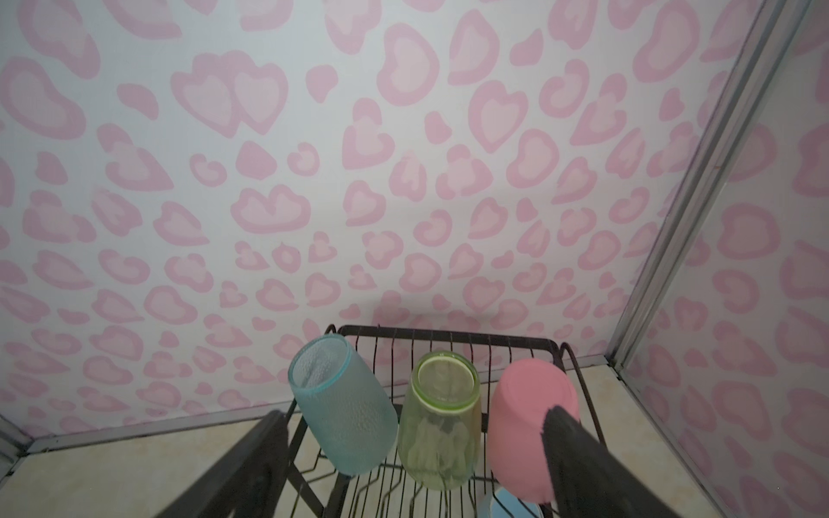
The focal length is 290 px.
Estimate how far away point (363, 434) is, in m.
0.264
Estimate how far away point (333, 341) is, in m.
0.268
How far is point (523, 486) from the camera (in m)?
0.241
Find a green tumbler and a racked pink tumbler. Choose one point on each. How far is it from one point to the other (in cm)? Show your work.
Green tumbler: pixel (438, 432), depth ≈ 24.5 cm
Racked pink tumbler: pixel (533, 387), depth ≈ 23.7 cm
Offset in the image plane ≈ 8.6 cm
Depth offset = 24.5 − 23.7 = 0.8 cm
Straight-line distance = √(offset in the image plane² + depth offset²) = √(8.6² + 0.8²) = 8.6 cm
